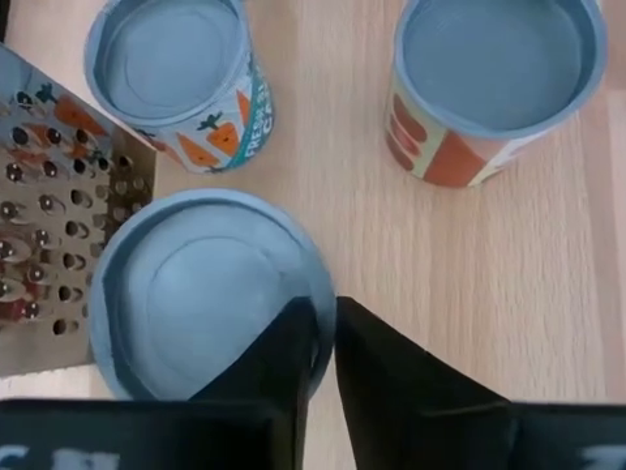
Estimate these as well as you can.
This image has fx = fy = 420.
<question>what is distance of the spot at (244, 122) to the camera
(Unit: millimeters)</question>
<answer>About 177 mm</answer>
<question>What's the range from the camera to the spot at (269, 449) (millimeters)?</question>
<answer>About 37 mm</answer>
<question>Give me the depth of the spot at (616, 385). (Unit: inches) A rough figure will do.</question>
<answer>About 8 in</answer>
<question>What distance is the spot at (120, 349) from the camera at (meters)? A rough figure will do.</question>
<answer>About 0.12 m</answer>
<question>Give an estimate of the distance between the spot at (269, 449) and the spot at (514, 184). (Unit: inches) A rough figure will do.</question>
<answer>About 7 in</answer>
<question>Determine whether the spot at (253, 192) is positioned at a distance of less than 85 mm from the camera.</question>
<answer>Nope</answer>
